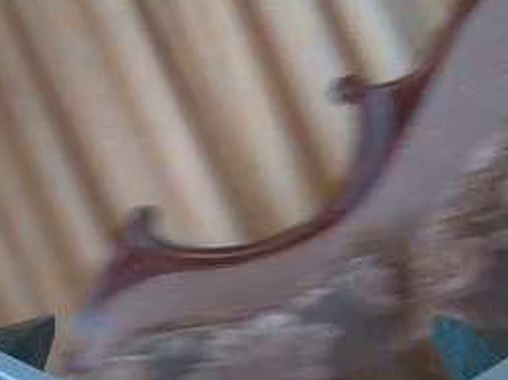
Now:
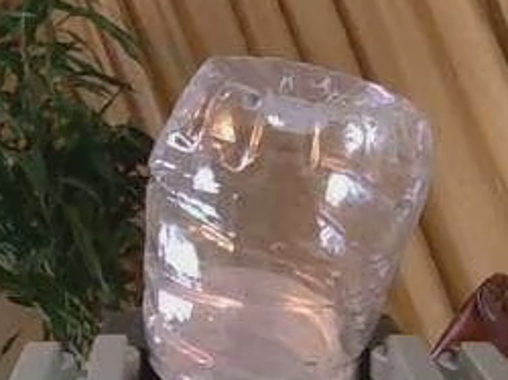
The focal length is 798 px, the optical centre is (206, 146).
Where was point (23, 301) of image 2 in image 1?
out of view
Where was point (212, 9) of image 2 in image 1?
out of view
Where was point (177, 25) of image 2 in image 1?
out of view
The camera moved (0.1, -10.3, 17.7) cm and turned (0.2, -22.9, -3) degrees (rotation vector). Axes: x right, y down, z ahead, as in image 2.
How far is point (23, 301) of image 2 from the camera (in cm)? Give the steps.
Match in image 1: out of view, so can't triangulate
Estimated depth ~ 212.4 cm
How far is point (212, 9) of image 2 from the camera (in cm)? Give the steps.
Match in image 1: out of view, so can't triangulate
Estimated depth ~ 254.1 cm
